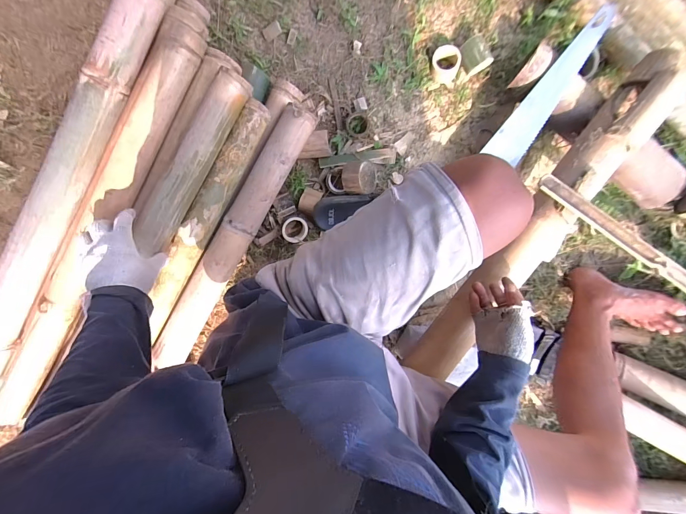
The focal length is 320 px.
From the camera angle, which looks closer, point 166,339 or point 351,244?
point 351,244

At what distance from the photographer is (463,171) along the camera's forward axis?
1.100 feet

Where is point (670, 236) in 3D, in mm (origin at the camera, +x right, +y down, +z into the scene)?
(804, -51, 785)

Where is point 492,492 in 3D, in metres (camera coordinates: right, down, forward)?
(0.192, 0.302, 0.410)

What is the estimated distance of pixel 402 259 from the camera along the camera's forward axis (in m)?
0.368

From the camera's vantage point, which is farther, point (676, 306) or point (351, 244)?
point (676, 306)

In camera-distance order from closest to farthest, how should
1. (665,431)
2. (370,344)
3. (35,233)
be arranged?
1. (370,344)
2. (35,233)
3. (665,431)

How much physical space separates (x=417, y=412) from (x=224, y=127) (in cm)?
60.5

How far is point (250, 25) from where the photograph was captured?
72.3cm

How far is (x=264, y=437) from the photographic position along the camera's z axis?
0.533 ft

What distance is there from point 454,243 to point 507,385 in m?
0.264

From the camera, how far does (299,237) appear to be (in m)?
0.766

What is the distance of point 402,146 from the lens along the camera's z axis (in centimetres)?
75.6

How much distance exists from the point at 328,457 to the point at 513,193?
299 mm

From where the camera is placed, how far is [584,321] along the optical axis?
2.239 feet

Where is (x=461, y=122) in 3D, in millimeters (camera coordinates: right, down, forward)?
(282, -321, 762)

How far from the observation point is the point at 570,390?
0.581 meters

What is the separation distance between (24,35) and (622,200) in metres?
1.443

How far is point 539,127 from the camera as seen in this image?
67.0cm

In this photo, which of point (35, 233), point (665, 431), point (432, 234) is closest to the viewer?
point (432, 234)

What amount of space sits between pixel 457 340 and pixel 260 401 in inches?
20.02

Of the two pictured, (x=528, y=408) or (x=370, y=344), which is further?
(x=528, y=408)

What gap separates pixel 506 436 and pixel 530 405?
47.4 centimetres
